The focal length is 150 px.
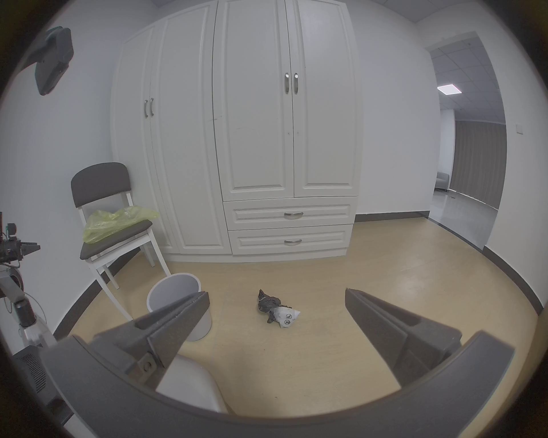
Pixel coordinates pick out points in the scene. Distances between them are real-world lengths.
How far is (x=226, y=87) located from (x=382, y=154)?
149.8cm

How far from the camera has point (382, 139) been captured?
45.84 inches

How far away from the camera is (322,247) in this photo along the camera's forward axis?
37.31 inches

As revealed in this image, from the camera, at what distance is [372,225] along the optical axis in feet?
4.607

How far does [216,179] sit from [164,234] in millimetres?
561

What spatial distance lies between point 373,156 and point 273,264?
139.1 cm

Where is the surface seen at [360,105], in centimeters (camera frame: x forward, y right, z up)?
(60.1, 46.9, 61.6)

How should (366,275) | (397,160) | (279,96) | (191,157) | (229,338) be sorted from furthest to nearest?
(397,160) → (366,275) → (191,157) → (279,96) → (229,338)

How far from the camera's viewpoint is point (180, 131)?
2.075 feet

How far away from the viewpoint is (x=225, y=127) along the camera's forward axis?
0.647 meters

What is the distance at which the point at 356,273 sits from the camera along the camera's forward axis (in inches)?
32.73

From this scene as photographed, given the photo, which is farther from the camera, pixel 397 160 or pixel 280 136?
pixel 397 160

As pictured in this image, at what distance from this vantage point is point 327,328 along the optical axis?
53.5cm

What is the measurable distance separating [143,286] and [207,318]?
0.606 m

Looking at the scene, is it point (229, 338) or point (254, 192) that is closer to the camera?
point (229, 338)

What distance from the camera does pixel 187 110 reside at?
23.26 inches

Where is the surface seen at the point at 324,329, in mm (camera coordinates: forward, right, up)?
(534, 223, -480)

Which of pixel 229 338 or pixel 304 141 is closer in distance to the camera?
pixel 229 338

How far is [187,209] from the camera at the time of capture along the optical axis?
0.813m

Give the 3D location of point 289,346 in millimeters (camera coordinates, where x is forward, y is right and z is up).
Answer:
(479, 64, -511)

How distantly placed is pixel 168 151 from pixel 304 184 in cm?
78.1

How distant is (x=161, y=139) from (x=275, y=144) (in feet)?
2.117

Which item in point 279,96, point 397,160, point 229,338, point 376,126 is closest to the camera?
point 229,338
